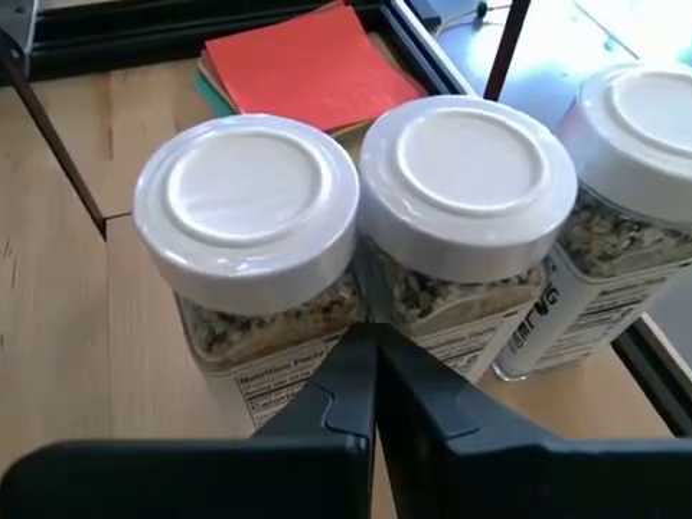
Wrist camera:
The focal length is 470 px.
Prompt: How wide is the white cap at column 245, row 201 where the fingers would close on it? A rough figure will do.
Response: 0.04 metres

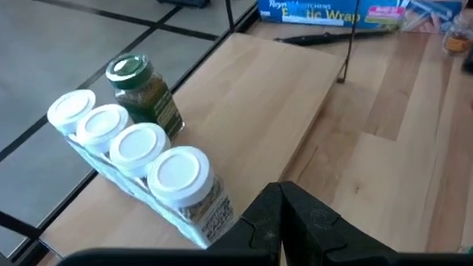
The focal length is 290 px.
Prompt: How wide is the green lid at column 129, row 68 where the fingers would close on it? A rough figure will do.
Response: 0.04 metres

